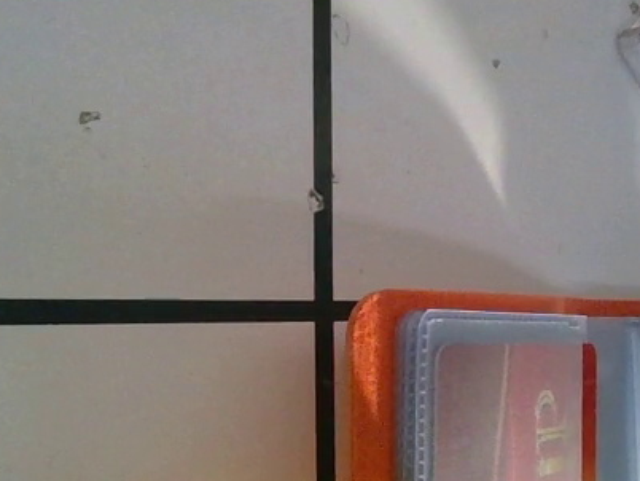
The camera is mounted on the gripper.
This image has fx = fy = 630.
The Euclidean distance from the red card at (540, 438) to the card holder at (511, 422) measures 10 mm.
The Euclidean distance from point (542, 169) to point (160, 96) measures 88 mm.
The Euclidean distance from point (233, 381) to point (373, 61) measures 70 mm.
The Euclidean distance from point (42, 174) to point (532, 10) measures 116 mm.
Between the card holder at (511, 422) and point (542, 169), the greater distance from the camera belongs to point (542, 169).
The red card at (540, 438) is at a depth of 114 mm.
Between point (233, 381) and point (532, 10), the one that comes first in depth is point (233, 381).
